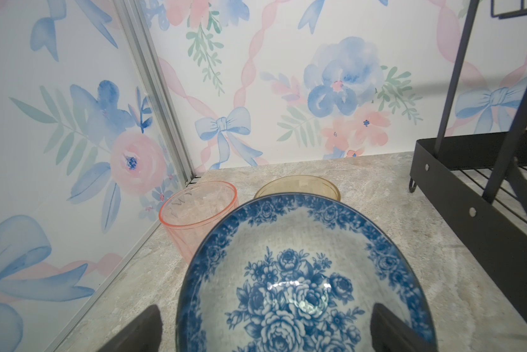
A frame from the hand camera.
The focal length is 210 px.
1. Am I, at my fingertips, closer than 36 millimeters to the blue-patterned bowl near (294, 266)? True or false?
false
2. Am I, at my fingertips, closer than 100 millimeters to the dish rack near (495, 181)? True or false?
false
